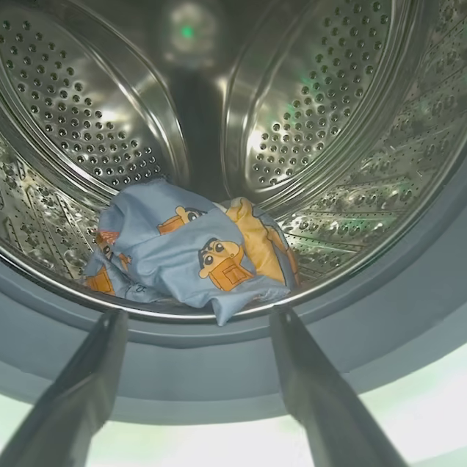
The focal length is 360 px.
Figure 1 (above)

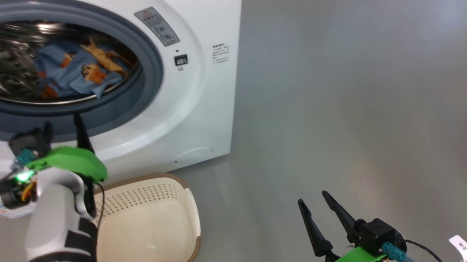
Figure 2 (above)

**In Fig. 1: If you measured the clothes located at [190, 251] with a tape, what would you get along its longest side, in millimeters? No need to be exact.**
168

